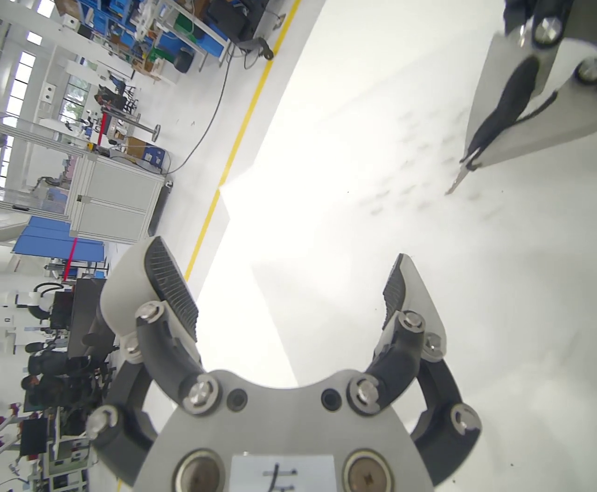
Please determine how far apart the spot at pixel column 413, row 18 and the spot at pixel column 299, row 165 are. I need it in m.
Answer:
Around 0.213 m.
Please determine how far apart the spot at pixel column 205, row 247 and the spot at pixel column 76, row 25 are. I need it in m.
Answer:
Around 6.794 m.
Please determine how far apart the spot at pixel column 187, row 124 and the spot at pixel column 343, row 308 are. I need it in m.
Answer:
Around 3.425 m.
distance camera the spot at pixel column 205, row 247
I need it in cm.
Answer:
The depth is 199.3 cm.
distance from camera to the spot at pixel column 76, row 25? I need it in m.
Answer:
About 4.233 m from the camera.
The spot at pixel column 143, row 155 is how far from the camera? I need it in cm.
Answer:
Roughly 324.1 cm from the viewpoint.
